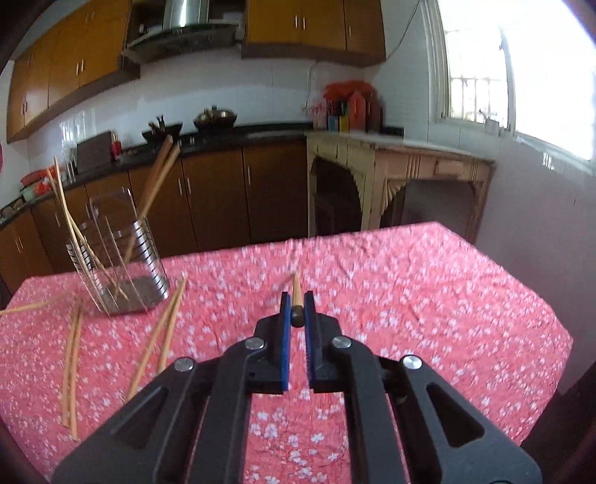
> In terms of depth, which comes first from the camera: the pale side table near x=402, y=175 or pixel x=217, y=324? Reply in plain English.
Pixel x=217, y=324 is closest.
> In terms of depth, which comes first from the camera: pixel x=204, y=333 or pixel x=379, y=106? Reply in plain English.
Pixel x=204, y=333 is closest.
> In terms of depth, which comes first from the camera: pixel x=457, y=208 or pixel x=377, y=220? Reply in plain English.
Pixel x=377, y=220 is closest.
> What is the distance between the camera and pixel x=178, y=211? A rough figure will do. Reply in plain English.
The camera is 128 cm from pixel x=178, y=211.
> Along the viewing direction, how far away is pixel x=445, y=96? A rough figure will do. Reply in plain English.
Maybe 103 cm.
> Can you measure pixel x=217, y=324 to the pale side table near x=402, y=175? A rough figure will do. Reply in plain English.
Around 70 cm, point to point.
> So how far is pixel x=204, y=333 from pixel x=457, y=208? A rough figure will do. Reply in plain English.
Roughly 139 cm in a straight line.
